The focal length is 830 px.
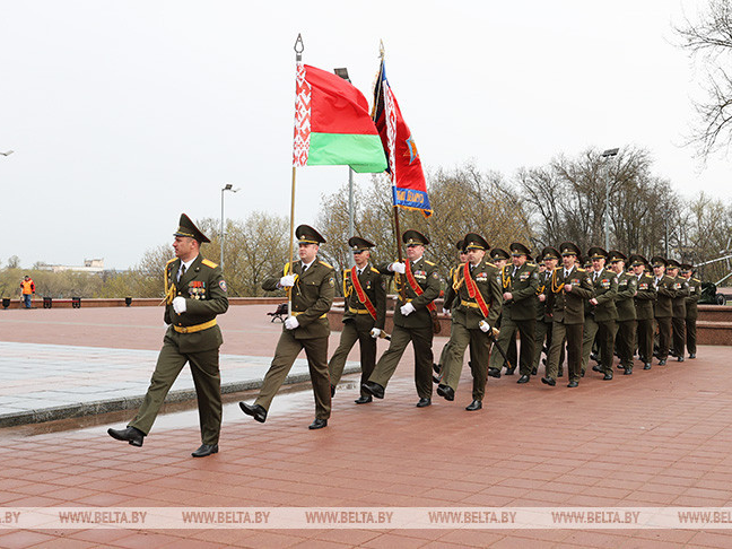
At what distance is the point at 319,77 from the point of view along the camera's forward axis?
9661 mm

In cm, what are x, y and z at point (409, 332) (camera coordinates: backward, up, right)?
(-972, -68, 51)

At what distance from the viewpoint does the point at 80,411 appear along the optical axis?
8.86m

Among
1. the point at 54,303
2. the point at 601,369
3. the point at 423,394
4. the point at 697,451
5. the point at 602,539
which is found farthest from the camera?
the point at 54,303

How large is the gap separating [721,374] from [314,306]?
8.14 metres

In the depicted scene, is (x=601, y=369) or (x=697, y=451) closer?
(x=697, y=451)

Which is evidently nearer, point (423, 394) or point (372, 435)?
point (372, 435)

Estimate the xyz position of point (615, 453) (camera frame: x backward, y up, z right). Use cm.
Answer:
(-689, -150, 209)

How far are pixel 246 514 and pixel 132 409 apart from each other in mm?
4646

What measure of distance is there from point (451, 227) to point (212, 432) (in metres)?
35.2

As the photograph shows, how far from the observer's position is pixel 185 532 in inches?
188

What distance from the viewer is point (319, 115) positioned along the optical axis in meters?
9.59

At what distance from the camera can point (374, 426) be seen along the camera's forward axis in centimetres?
840

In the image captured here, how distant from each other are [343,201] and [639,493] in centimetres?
3969

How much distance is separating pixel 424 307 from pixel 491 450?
2732mm

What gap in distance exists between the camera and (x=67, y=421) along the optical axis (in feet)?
28.3

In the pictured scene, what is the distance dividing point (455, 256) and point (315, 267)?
109 feet

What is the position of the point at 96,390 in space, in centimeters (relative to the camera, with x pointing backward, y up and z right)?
(-1006, -137, -318)

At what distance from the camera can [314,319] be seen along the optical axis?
812 centimetres

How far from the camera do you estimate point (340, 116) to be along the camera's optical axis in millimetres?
9757

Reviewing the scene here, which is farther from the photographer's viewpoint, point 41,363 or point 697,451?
point 41,363

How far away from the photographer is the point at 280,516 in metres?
5.07

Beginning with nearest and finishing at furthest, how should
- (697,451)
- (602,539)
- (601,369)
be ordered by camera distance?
(602,539)
(697,451)
(601,369)
